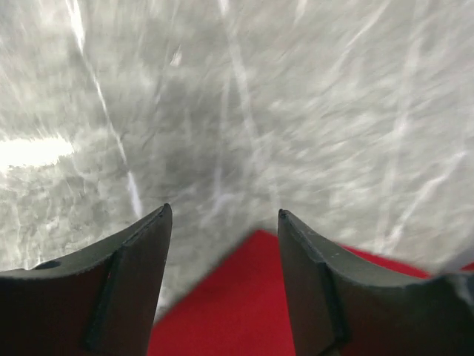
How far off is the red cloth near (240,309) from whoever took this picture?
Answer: about 23.0 centimeters
